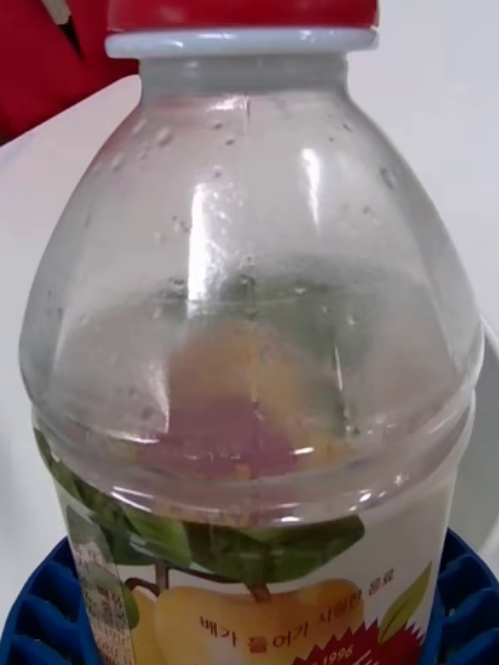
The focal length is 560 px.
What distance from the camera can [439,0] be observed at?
0.710 meters

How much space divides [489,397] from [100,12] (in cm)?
64.2

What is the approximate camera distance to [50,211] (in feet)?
2.206

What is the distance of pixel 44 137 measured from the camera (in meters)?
0.726

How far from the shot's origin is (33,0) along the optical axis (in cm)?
64.5

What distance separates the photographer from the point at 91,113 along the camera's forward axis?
0.730 m

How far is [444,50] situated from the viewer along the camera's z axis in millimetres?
673

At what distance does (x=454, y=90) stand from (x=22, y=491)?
2.083ft

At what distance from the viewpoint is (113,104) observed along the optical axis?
73.2cm

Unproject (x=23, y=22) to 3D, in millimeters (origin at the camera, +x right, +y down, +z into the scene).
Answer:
(-265, -363, 662)

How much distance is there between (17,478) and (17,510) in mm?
30

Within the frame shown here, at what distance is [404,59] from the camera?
0.679 metres

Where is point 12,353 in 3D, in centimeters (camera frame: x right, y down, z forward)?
(-25.4, 2.2, 60.1)

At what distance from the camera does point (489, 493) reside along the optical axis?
26.1cm

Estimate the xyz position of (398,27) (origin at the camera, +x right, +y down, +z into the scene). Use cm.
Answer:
(18.6, -38.1, 70.3)

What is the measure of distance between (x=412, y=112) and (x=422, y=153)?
0.203 ft
